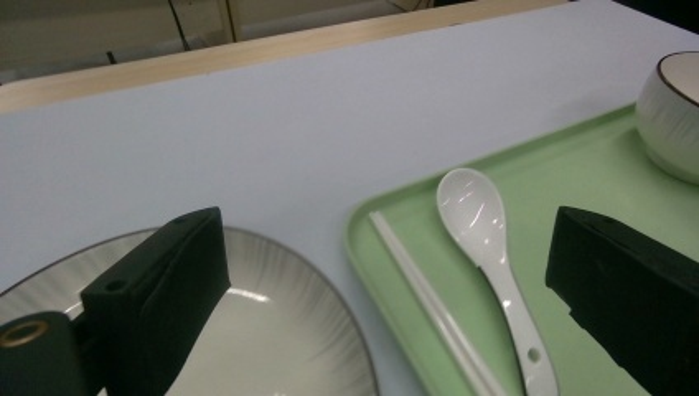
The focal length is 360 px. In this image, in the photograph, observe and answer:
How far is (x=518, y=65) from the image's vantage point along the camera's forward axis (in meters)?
0.397

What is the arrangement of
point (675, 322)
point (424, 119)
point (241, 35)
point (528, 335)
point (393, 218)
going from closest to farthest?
point (675, 322)
point (528, 335)
point (393, 218)
point (424, 119)
point (241, 35)

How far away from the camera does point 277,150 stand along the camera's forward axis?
0.917ft

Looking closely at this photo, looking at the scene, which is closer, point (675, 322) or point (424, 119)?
point (675, 322)

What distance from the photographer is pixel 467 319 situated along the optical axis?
0.628 ft

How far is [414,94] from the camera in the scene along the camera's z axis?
34.4 cm

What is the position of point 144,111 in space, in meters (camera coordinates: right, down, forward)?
(-0.176, -0.074, 0.305)

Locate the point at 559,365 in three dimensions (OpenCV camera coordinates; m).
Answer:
(0.105, 0.084, 0.178)

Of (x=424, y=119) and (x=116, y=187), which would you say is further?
(x=424, y=119)

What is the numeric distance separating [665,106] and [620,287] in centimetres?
25.1

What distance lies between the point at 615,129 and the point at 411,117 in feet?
0.604

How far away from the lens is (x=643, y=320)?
0.066m

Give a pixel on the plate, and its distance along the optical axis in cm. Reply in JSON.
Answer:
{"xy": [272, 329], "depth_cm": 17.6}

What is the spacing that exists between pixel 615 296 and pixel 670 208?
0.841 ft

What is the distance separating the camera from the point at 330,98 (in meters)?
0.333

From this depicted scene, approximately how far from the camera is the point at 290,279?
18.0 cm

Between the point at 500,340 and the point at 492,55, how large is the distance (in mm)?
339

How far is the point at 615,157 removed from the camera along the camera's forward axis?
0.291m
